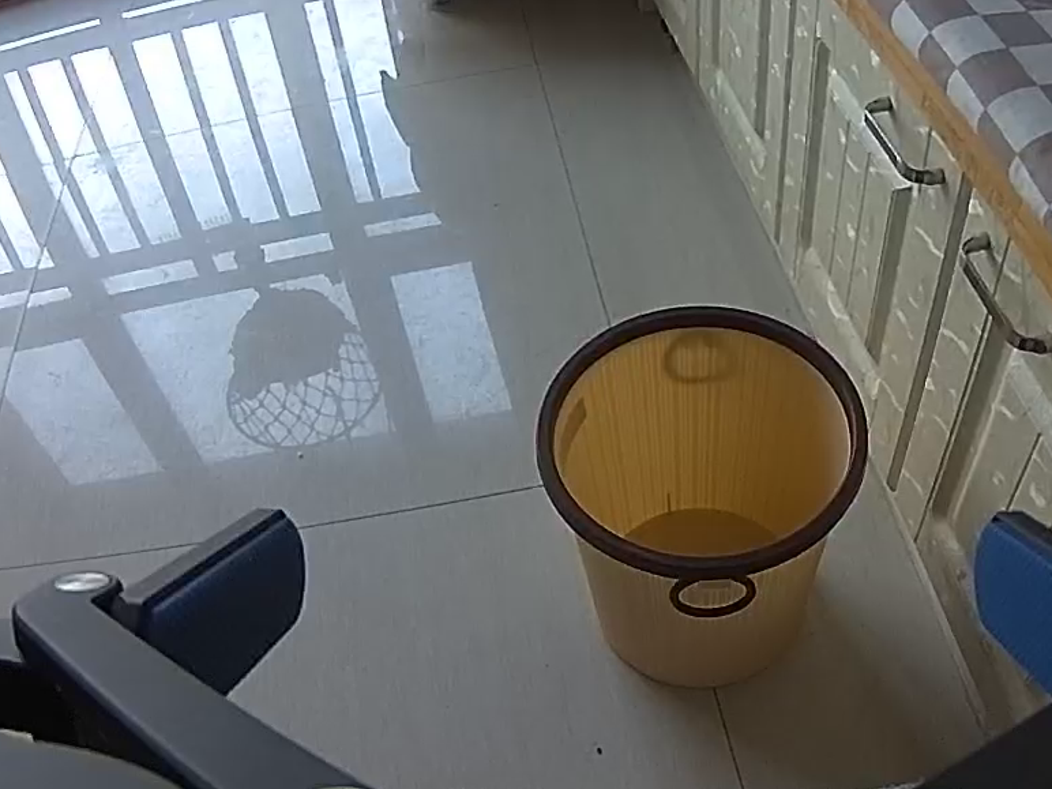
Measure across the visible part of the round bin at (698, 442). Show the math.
True size ≈ 30.3 cm
Edges: (650, 314), (784, 649)
Size in pixels = √((784 - 650)² + (649 - 314)²) = 361 px
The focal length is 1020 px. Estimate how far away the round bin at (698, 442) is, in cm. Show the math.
Depth = focal length · true size / size in pixels = 1020 · 30.3 / 361 = 85.6 cm
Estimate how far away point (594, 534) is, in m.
0.69
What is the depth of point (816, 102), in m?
0.94
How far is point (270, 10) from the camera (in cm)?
178.1
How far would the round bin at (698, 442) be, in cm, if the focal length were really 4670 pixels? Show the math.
Depth = focal length · true size / size in pixels = 4670 · 30.3 / 361 = 392.0 cm
